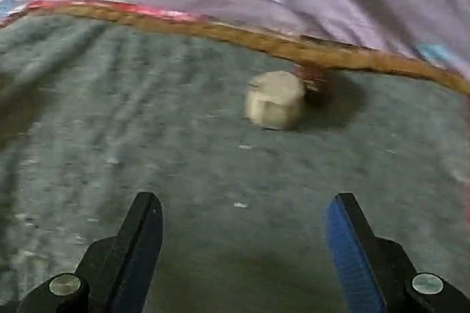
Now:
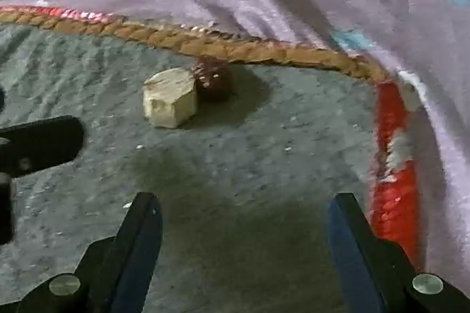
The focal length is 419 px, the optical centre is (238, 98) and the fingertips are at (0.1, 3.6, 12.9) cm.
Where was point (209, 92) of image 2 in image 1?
[314, 95]
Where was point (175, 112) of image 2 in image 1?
[286, 114]
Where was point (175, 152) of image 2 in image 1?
[282, 153]
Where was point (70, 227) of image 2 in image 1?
[176, 228]
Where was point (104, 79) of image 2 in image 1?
[198, 79]
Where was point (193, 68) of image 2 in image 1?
[295, 72]
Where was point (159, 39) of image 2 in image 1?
[254, 41]
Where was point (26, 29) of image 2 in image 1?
[102, 24]
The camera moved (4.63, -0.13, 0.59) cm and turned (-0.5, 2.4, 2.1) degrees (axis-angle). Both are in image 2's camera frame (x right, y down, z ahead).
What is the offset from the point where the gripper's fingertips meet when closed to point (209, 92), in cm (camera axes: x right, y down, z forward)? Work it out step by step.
In image 1: (314, 95)
Lens distortion: small
Corrected for the turn = (314, 95) rotated by (0.5, -2.4, -2.1) degrees = (296, 89)
Shift in x = 296 - 209 = 87 px
Pixels from centre = 296 - 238 = 58 px
Depth = (focal length * move right - pixels from centre * move ahead) / shift = (419 * 4.63 - 58 * 0.59) / 87 = (1939.97 - 34.22) / 87 = 1905.75 / 87 = 21.9 cm
Right of the camera = (x - centre x) * depth / focal length = (209 - 238) * 21.9 / 419 = -1.5 cm
Down from the camera = (y - centre y) * depth / focal length = (92 - 98) * 21.9 / 419 = -0.3 cm
From the fingertips = (right, down, depth) - fingertips = (-1.5, -0.3, 21.9) - (0.1, 3.6, 12.9) = (-1.6, -3.9, 9.0) cm
Between the fingers? no
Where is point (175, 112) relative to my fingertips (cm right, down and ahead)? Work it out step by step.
In image 1: (286, 114)
Lens distortion: small
Corrected for the turn = (286, 114) rotated by (0.5, -2.4, -2.1) degrees = (269, 109)
Shift in x = 269 - 175 = 94 px
Pixels from centre = 269 - 238 = 31 px
Depth = (focal length * move right - pixels from centre * move ahead) / shift = (419 * 4.63 - 31 * 0.59) / 94 = (1939.97 - 18.29) / 94 = 1921.68 / 94 = 20.4 cm
Right of the camera = (x - centre x) * depth / focal length = (175 - 238) * 20.4 / 419 = -3.1 cm
Down from the camera = (y - centre y) * depth / focal length = (112 - 98) * 20.4 / 419 = 0.7 cm
From the fingertips = (right, down, depth) - fingertips = (-3.1, 0.7, 20.4) - (0.1, 3.6, 12.9) = (-3.2, -2.9, 7.5) cm
Between the fingers? no
